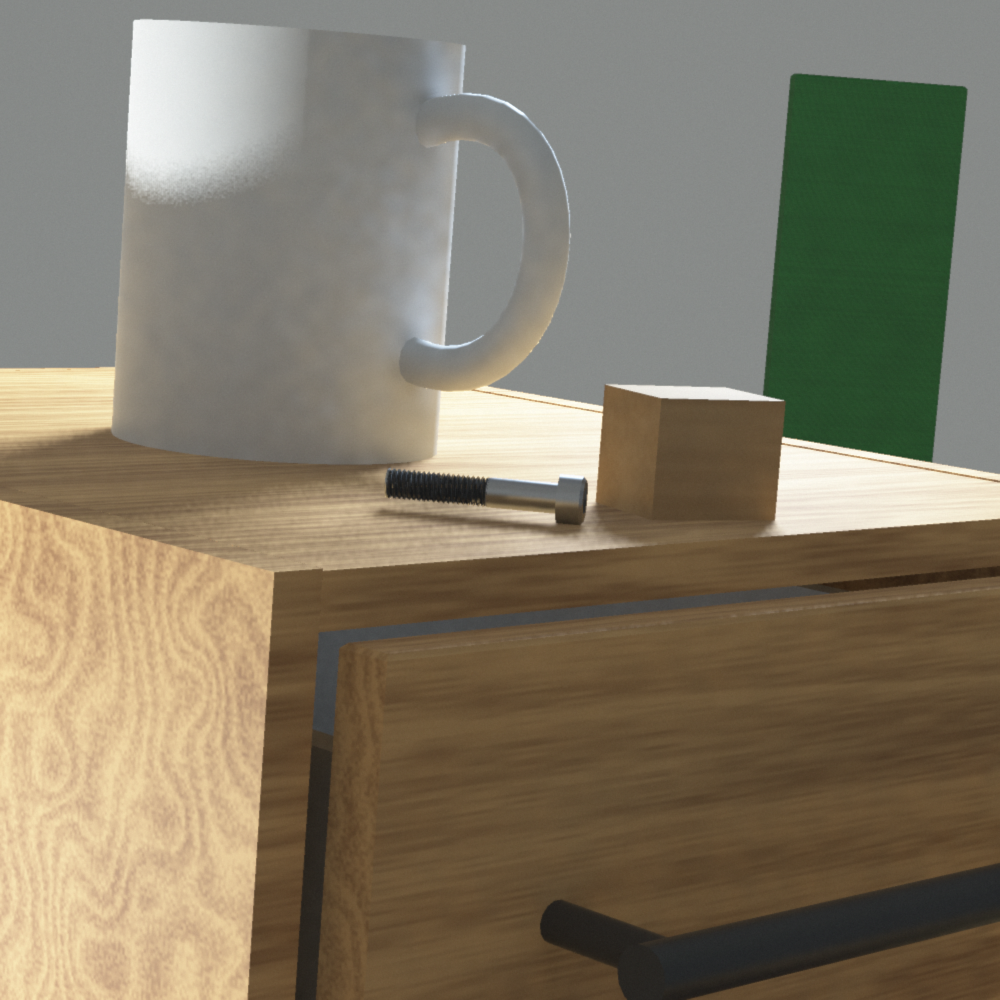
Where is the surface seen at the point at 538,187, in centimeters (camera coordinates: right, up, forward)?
(0.8, 6.5, 56.8)

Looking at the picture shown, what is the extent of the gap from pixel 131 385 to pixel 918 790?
0.622 ft

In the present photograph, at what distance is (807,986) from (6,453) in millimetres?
195

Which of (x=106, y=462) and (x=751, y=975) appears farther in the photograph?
(x=106, y=462)

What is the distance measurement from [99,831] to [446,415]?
0.797 feet

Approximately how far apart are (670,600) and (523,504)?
0.605ft

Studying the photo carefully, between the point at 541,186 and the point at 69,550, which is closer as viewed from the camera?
the point at 69,550

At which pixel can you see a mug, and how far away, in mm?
[310,243], 576 mm

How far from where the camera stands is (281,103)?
0.571 m

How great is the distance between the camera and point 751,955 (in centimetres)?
46.4

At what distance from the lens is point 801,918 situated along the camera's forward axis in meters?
0.477

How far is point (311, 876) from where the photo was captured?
46.3cm

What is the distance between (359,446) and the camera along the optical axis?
587 millimetres

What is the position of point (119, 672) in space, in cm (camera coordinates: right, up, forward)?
(-6.5, -3.0, 47.1)

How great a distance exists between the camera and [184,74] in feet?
1.894

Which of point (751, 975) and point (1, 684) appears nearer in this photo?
point (751, 975)

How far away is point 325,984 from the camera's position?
45.8 cm

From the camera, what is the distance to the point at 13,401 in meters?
0.659
